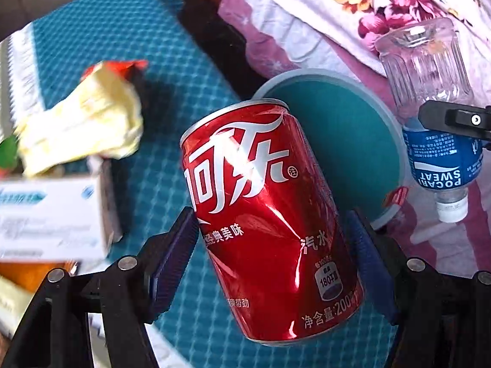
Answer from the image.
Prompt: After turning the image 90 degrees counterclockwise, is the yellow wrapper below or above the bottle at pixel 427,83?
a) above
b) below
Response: b

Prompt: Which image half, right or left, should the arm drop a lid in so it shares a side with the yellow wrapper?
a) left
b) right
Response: a

